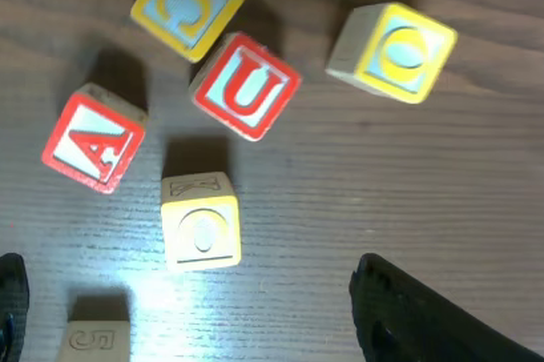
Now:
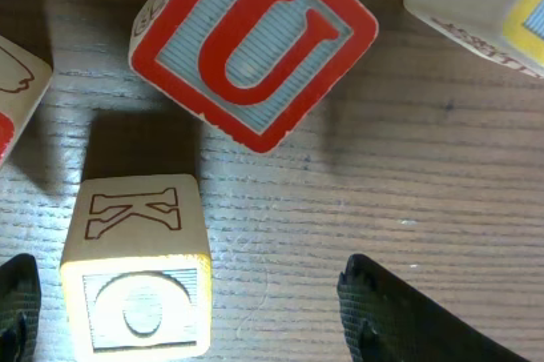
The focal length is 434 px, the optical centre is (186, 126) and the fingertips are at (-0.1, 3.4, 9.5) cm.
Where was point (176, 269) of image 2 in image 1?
[219, 207]
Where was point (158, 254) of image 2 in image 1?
[210, 199]
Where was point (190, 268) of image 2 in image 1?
[227, 206]
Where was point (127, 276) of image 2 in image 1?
[194, 211]
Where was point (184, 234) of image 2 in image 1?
[222, 191]
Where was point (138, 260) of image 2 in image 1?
[200, 202]
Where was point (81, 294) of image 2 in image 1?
[171, 223]
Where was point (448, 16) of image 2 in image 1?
[340, 72]
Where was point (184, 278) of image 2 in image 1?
[224, 213]
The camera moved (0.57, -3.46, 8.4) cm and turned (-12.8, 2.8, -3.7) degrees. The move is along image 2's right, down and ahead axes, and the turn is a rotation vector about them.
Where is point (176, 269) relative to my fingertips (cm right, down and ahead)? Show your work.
Match in image 1: (219, 207)
Lens distortion: small
Without the rotation = (219, 207) rotated by (12.8, -2.8, 3.7) degrees = (195, 110)
Shift in y = 110 - 269 = -159 px
Pixels from centre = 110 - 126 = -16 px
Depth = (focal length · move down - pixels from centre · move ahead) / shift = (434 · (-3.46) - (-16) · 8.4) / (-159) = (-1501.64 - (-134.4)) / (-159) = -1367.24 / (-159) = 8.6 cm
Right of the camera = (x - centre x) · depth / focal length = (176 - 186) · 8.6 / 434 = -0.2 cm
Down from the camera = (y - centre y) · depth / focal length = (269 - 126) · 8.6 / 434 = 2.8 cm
Offset = (right, down, depth) - fingertips = (-0.2, 2.8, 8.6) - (-0.1, 3.4, 9.5) = (-0.1, -0.6, -0.9) cm
Between the fingers? yes
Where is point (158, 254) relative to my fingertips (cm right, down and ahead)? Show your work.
Match in image 1: (210, 199)
Lens distortion: small
Without the rotation = (210, 199) rotated by (12.8, -2.8, 3.7) degrees = (187, 102)
Shift in y = 102 - 254 = -152 px
Pixels from centre = 102 - 126 = -24 px
Depth = (focal length · move down - pixels from centre · move ahead) / shift = (434 · (-3.46) - (-24) · 8.4) / (-152) = (-1501.64 - (-201.6)) / (-152) = -1300.04 / (-152) = 8.6 cm
Right of the camera = (x - centre x) · depth / focal length = (158 - 186) · 8.6 / 434 = -0.6 cm
Down from the camera = (y - centre y) · depth / focal length = (254 - 126) · 8.6 / 434 = 2.5 cm
Offset = (right, down, depth) - fingertips = (-0.6, 2.5, 8.6) - (-0.1, 3.4, 9.5) = (-0.5, -0.9, -0.9) cm
Between the fingers? maybe
